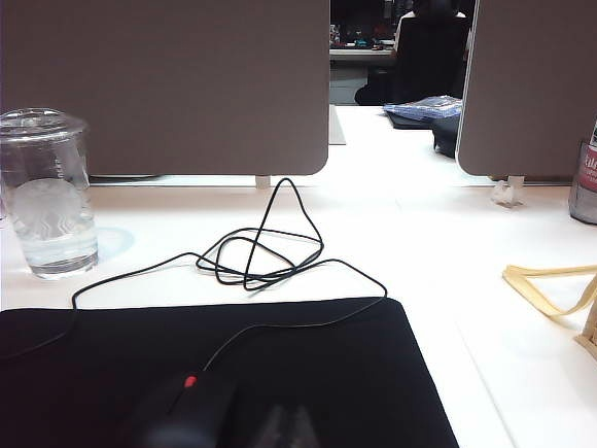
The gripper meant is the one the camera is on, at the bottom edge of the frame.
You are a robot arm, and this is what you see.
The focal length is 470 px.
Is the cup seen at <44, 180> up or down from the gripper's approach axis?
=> Down.
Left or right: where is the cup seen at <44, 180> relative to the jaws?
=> Left.
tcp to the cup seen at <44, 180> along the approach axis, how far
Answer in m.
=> Roughly 0.325 metres.
